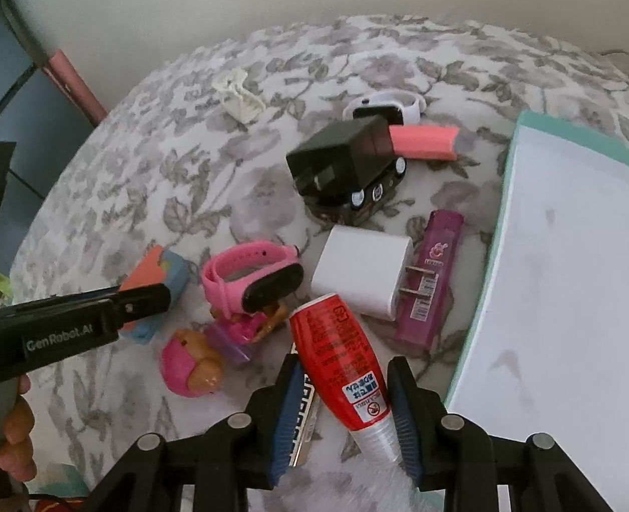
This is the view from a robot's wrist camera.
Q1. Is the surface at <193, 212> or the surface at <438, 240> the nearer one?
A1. The surface at <438, 240>

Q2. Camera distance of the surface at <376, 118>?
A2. 16.1 centimeters

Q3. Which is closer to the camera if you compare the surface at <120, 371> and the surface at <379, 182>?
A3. The surface at <379, 182>

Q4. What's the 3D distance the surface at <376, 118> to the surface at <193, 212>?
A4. 17.6 centimeters

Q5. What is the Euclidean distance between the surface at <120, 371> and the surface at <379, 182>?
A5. 24.1 centimeters

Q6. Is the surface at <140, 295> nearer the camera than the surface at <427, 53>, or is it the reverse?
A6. The surface at <140, 295>

